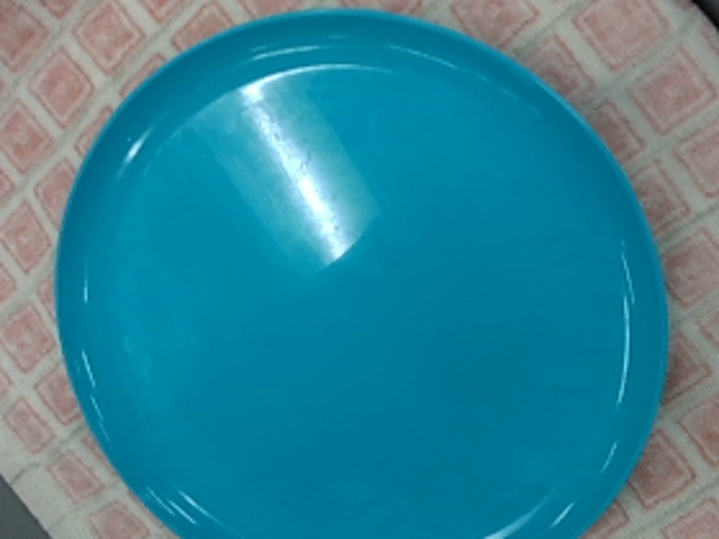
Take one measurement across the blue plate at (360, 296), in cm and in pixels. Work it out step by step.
Real size ≈ 17.5 cm
Edge pixels: (60, 309), (663, 309)
Apparent size = 663 − 60 = 603 px
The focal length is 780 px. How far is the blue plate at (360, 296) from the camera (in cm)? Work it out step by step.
Distance from the camera = focal length × real size / apparent size = 780 × 17.5 / 603 = 22.6 cm
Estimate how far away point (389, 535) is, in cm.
24.0
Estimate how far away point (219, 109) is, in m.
0.221
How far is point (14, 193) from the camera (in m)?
0.245
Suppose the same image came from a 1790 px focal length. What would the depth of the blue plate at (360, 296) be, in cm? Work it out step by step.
Distance from the camera = focal length × real size / apparent size = 1790 × 17.5 / 603 = 51.9 cm
